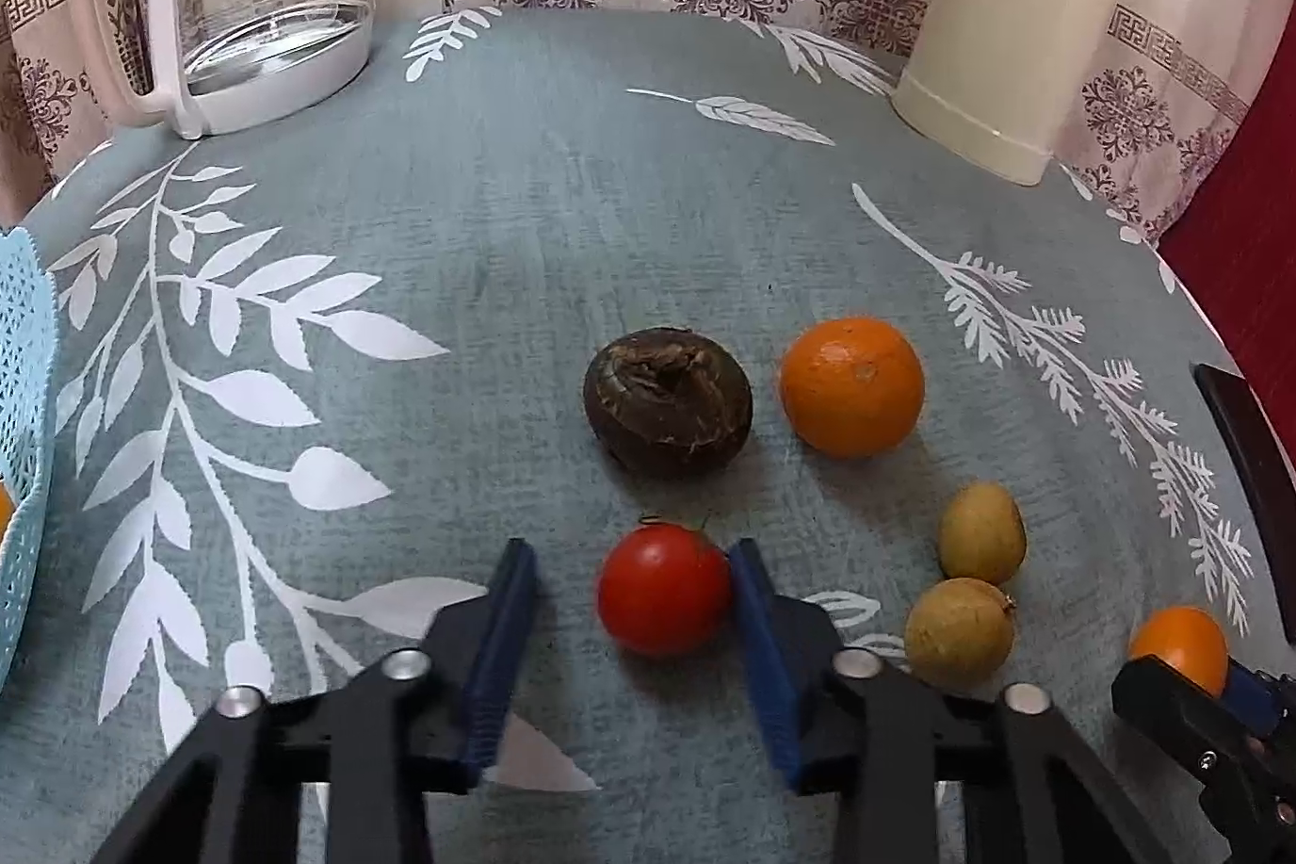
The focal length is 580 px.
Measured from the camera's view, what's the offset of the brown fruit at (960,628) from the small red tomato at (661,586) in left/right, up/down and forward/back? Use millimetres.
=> 66 mm to the right / 14 mm down / 2 mm back
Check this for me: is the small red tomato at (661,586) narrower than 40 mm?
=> yes
